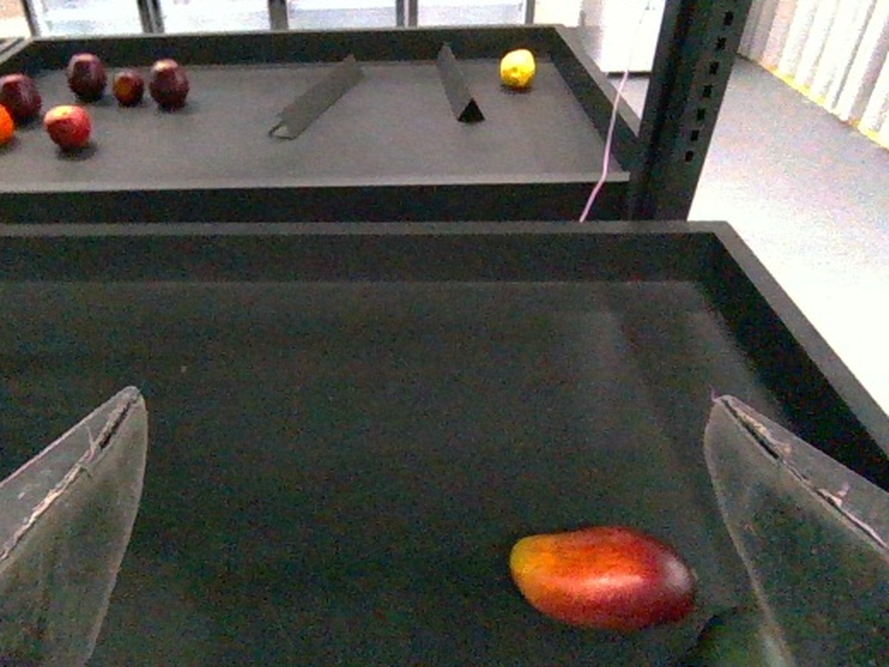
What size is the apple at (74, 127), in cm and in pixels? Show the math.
Actual size ≈ 7.5 cm
Endpoints: (45, 127), (91, 127)
Size in the image = 91 − 45 = 46 px
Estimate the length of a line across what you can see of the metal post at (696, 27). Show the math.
Actual size ≈ 8.0 cm
Endpoints: (664, 17), (739, 40)
Size in the image = √((739 − 664)² + (40 − 17)²) = 78 px
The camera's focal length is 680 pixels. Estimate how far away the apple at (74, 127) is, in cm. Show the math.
Distance from the camera = focal length × actual size / size in the image = 680 × 7.5 / 46 = 110.9 cm
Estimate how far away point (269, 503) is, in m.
0.567
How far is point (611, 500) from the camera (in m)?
0.562
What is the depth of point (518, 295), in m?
0.816
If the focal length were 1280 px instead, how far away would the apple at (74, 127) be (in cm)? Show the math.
Distance from the camera = focal length × actual size / size in the image = 1280 × 7.5 / 46 = 208.7 cm
